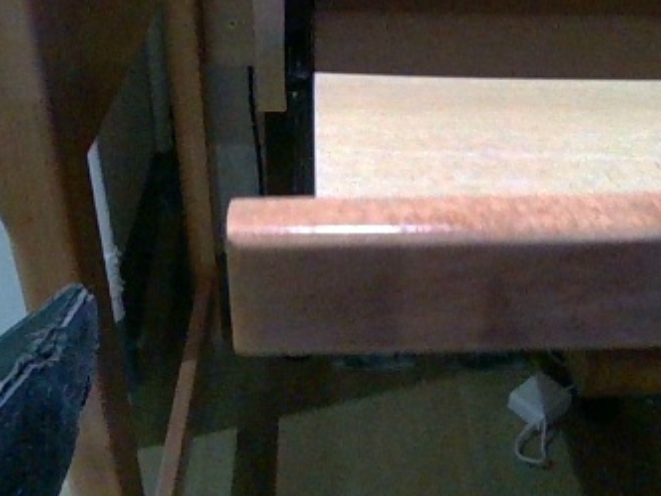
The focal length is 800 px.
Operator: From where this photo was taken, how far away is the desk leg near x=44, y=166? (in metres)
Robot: 0.364
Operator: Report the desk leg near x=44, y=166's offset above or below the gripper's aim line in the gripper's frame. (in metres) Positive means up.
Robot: -0.117
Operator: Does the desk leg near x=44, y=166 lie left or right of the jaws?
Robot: left
